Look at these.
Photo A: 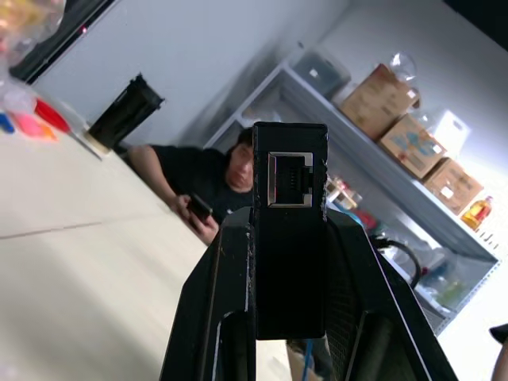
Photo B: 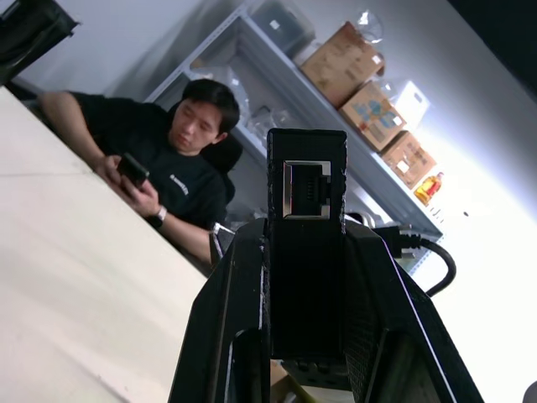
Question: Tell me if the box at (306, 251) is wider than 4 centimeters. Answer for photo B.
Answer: No

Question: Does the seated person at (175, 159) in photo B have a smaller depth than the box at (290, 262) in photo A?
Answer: No

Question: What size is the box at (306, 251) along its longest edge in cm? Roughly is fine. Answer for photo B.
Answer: 6 centimeters

